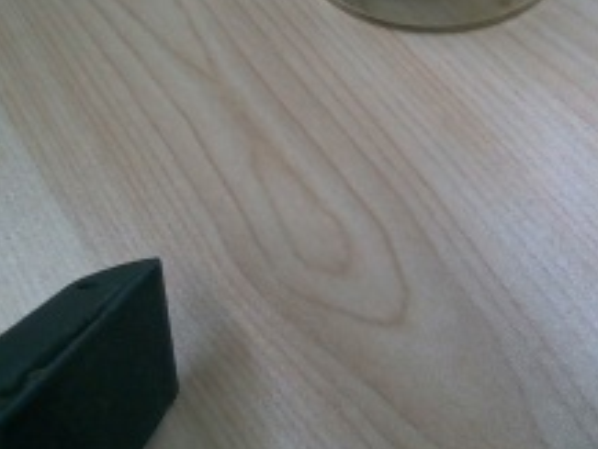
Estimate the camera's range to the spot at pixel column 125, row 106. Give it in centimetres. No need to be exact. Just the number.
13
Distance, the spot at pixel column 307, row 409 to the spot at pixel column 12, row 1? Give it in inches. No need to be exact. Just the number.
5
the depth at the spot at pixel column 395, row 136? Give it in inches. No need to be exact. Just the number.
5
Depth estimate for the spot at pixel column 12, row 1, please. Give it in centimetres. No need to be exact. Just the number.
15
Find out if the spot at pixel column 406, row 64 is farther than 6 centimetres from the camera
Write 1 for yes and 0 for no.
1
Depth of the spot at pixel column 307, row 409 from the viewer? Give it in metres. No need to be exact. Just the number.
0.10
